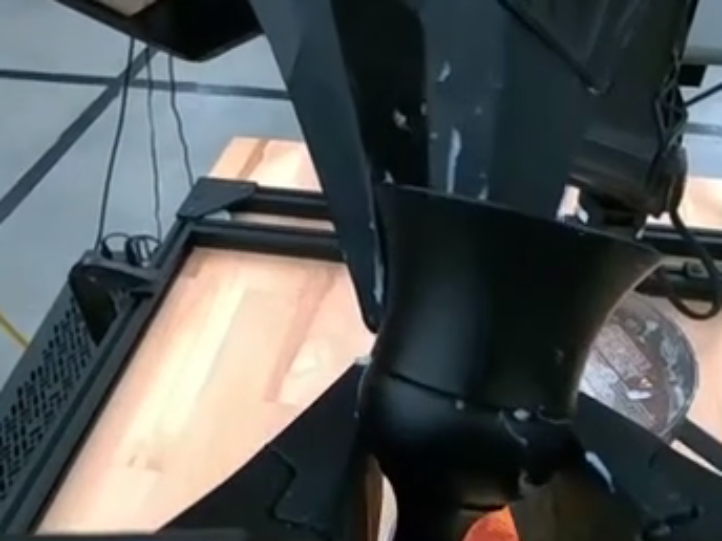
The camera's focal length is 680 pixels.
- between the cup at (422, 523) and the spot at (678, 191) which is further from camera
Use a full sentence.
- Given the cup at (422, 523) and the spot at (678, 191), the farther one from the lens is the spot at (678, 191).
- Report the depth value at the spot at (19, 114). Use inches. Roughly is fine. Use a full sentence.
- Along the camera's viewing axis, the spot at (19, 114) is 98 in out.
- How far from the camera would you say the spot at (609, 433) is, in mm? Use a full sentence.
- Looking through the camera, the spot at (609, 433) is about 76 mm away.
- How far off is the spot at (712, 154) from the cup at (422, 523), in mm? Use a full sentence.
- The real-world distance between the cup at (422, 523) and the spot at (712, 154) is approximately 2412 mm.
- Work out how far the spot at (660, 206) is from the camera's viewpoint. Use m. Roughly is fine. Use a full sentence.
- The spot at (660, 206) sits 0.52 m from the camera.
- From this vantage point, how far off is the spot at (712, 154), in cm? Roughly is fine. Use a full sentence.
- The spot at (712, 154) sits 217 cm from the camera.
